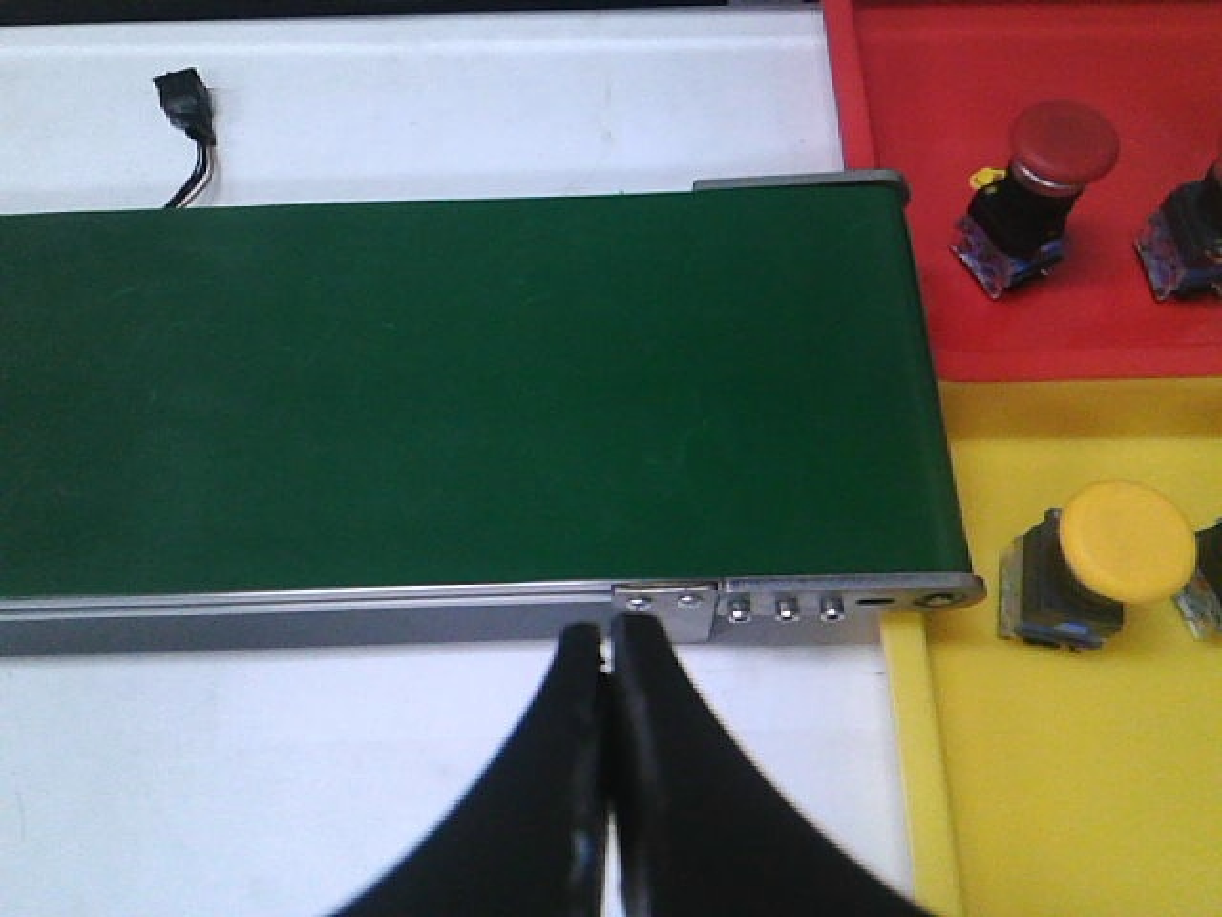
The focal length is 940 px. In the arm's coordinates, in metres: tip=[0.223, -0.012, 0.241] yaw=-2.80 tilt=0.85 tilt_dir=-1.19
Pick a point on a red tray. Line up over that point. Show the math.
Red tray: at (917, 115)
Going straight down, the gripper lands at: (665, 848)
Offset right in the image ≈ 0.133 m
Offset up in the image ≈ 0.316 m
Image right, in the arm's axes = (cos(yaw), sin(yaw)) = (cos(-2.80), sin(-2.80)) = (-0.942, -0.335)
Image up, in the arm's axes = (-sin(yaw), cos(yaw)) = (0.335, -0.942)
Move = offset right × image right + offset up × image up = 0.133 × (-0.942, -0.335) + 0.316 × (0.335, -0.942) = (-0.019, -0.342) m
Target = tip + move = (0.223, -0.012) + (-0.019, -0.342) = (0.204, -0.354) m
Length of the move = √((-0.019)² + (-0.342)²) = 0.343 m
Lined up to begin with (within 0.02 m)? 0.343 ≥ 0.02, so no
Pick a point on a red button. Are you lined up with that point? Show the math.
Red button: at (1041, 170)
Going straight down, the gripper lands at: (665, 848)
Offset right in the image ≈ 0.147 m
Offset up in the image ≈ 0.216 m
Image right, in the arm's axes = (cos(yaw), sin(yaw)) = (cos(-2.80), sin(-2.80)) = (-0.942, -0.335)
Image up, in the arm's axes = (-sin(yaw), cos(yaw)) = (0.335, -0.942)
Move = offset right × image right + offset up × image up = 0.147 × (-0.942, -0.335) + 0.216 × (0.335, -0.942) = (-0.066, -0.253) m
Target = tip + move = (0.223, -0.012) + (-0.066, -0.253) = (0.157, -0.265) m
Length of the move = √((-0.066)² + (-0.253)²) = 0.261 m
Lined up (within 0.02 m)? 0.261 ≥ 0.02, so no
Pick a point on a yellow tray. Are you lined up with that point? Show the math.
Yellow tray: at (993, 805)
Going straight down, the gripper lands at: (665, 848)
Offset right in the image ≈ 0.110 m
Offset up in the image ≈ 0.012 m
Image right, in the arm's axes = (cos(yaw), sin(yaw)) = (cos(-2.80), sin(-2.80)) = (-0.942, -0.335)
Image up, in the arm's axes = (-sin(yaw), cos(yaw)) = (0.335, -0.942)
Move = offset right × image right + offset up × image up = 0.110 × (-0.942, -0.335) + 0.012 × (0.335, -0.942) = (-0.100, -0.048) m
Target = tip + move = (0.223, -0.012) + (-0.100, -0.048) = (0.123, -0.060) m
Length of the move = √((-0.100)² + (-0.048)²) = 0.111 m
Lined up (within 0.02 m)? 0.111 ≥ 0.02, so no
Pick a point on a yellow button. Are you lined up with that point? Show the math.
Yellow button: at (1106, 558)
Going straight down, the gripper lands at: (665, 848)
Offset right in the image ≈ 0.134 m
Offset up in the image ≈ 0.070 m
Image right, in the arm's axes = (cos(yaw), sin(yaw)) = (cos(-2.80), sin(-2.80)) = (-0.942, -0.335)
Image up, in the arm's axes = (-sin(yaw), cos(yaw)) = (0.335, -0.942)
Move = offset right × image right + offset up × image up = 0.134 × (-0.942, -0.335) + 0.070 × (0.335, -0.942) = (-0.103, -0.111) m
Target = tip + move = (0.223, -0.012) + (-0.103, -0.111) = (0.120, -0.123) m
Length of the move = √((-0.103)² + (-0.111)²) = 0.151 m
Lined up (within 0.02 m)? 0.151 ≥ 0.02, so no
